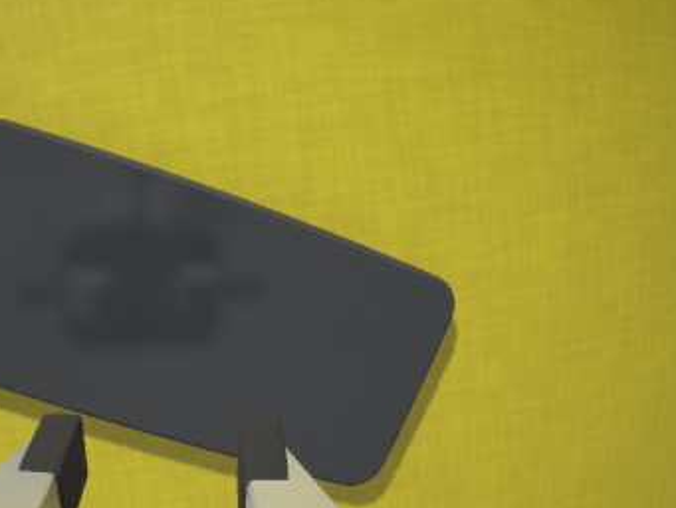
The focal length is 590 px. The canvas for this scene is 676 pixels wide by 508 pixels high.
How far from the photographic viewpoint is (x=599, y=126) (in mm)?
207

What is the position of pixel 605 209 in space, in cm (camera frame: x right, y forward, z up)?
(10.3, 21.4, 1.9)

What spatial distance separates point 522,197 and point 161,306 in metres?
0.13

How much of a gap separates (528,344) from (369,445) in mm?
71

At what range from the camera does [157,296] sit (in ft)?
0.53

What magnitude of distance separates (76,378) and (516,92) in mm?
169

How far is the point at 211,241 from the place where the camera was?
16.4 centimetres

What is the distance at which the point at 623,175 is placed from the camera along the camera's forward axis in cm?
21.4

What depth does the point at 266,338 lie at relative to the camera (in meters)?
0.17

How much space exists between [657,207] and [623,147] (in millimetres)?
31

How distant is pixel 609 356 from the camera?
22.7 centimetres

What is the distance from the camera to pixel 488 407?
21.2 cm

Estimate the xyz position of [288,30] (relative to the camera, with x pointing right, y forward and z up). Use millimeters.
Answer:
(-13, 169, 67)

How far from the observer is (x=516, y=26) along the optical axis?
0.19 m

